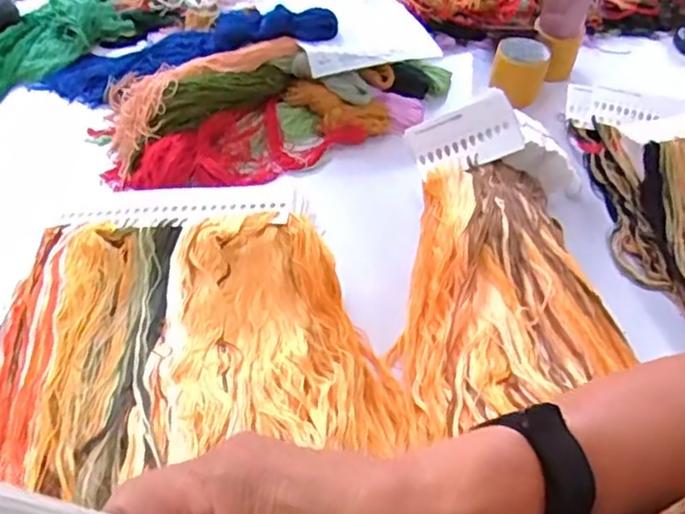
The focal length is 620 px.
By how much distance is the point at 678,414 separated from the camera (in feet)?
0.957

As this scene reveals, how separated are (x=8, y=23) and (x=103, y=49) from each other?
15.2 cm

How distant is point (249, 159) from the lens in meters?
0.906

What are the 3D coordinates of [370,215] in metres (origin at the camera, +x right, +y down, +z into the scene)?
(0.041, -0.060, 0.890)

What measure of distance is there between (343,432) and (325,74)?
1.729 feet

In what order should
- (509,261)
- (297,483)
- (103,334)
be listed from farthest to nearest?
(509,261), (103,334), (297,483)

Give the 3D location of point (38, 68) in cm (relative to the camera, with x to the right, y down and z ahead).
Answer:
(-49.1, -30.5, 100.9)

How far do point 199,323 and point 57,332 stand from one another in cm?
12.9

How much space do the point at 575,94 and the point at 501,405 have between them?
56.3 centimetres

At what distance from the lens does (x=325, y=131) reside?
932mm

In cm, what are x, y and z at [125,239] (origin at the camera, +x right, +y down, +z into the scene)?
(-22.9, -1.8, 66.0)

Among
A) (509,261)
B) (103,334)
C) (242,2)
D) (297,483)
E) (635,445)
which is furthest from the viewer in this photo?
(242,2)

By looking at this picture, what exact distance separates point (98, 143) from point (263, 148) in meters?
0.241

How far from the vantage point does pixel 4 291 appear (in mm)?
731

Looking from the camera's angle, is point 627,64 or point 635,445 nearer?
point 635,445

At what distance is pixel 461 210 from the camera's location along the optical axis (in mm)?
739

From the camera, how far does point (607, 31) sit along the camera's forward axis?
3.913 feet

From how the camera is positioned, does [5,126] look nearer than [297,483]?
No

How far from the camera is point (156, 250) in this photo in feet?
2.158

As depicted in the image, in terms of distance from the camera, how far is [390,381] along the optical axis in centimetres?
67.9

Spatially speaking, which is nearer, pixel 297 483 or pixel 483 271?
pixel 297 483

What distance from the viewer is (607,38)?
3.876ft

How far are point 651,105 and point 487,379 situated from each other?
0.556 metres
